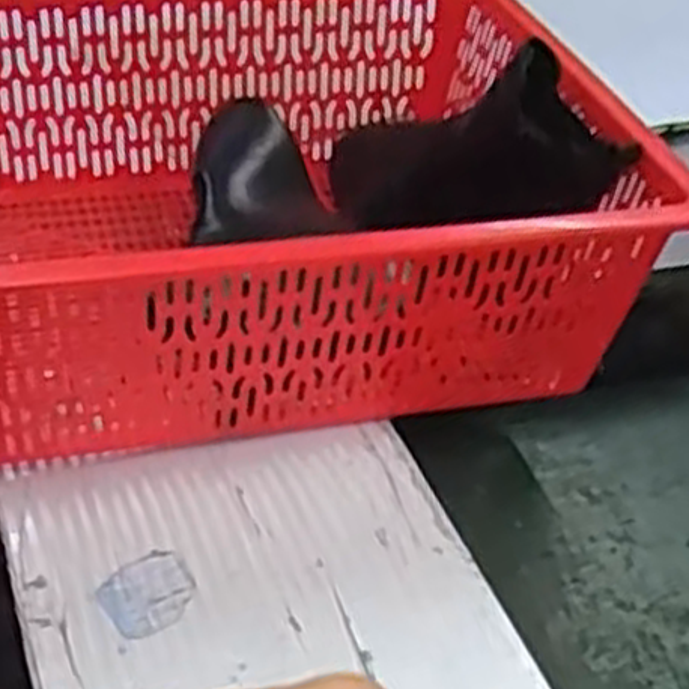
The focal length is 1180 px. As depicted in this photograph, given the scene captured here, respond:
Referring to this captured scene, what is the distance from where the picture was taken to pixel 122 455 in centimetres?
66.4

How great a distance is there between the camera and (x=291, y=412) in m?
0.671

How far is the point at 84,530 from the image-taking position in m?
0.622

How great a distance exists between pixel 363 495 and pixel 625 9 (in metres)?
0.764

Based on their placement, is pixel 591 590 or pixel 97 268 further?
pixel 591 590

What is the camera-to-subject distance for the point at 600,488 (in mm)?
732

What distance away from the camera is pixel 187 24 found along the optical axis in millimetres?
861

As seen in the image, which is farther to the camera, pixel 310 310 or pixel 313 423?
pixel 313 423

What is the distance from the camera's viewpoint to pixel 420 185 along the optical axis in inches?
30.71

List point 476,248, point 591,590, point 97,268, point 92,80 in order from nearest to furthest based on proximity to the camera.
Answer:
point 97,268 < point 476,248 < point 591,590 < point 92,80

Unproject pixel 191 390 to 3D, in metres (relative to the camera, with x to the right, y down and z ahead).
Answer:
(-0.083, 0.025, 0.633)

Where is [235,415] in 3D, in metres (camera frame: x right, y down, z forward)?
(-0.061, 0.040, 0.657)

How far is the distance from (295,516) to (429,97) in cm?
42.0

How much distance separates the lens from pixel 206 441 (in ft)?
2.188

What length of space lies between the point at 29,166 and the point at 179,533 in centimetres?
37.0

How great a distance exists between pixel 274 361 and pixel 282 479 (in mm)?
70

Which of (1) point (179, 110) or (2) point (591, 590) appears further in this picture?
(1) point (179, 110)

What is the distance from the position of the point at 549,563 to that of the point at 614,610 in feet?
0.146

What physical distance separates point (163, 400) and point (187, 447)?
0.153 ft

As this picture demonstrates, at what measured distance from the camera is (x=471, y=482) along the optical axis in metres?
0.731

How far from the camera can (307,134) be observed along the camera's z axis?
3.047ft

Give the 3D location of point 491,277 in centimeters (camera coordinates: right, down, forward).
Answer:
(7.7, -3.5, 63.3)

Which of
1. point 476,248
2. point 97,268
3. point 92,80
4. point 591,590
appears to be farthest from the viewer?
point 92,80
